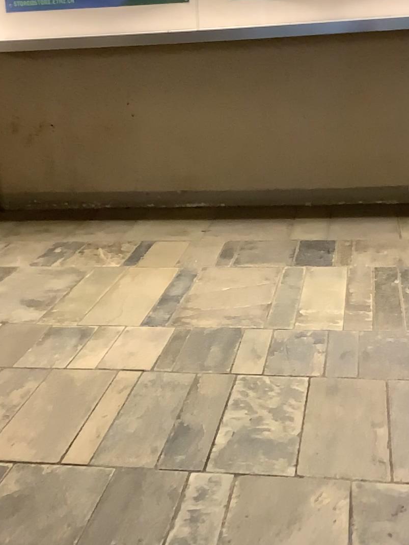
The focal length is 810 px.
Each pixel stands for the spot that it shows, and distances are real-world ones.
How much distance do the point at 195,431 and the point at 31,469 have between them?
1.18ft

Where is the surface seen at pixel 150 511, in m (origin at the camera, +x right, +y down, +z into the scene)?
(-0.10, 0.44, 1.50)

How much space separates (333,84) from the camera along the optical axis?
139 inches

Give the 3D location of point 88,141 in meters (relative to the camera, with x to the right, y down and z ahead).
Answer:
(-0.54, -0.62, 3.81)

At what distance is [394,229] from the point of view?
330 cm

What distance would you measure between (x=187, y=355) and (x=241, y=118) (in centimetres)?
175

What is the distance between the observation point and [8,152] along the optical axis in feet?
12.8

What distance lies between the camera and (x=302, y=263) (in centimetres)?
290

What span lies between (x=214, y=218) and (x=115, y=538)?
2.38 metres

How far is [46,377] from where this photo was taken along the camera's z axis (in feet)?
6.84

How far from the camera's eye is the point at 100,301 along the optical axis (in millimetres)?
2611

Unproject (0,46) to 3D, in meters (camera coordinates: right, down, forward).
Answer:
(-0.92, -1.03, 3.68)

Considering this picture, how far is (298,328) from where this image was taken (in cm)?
232

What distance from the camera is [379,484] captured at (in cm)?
155

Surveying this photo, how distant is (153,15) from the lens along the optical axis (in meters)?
3.52
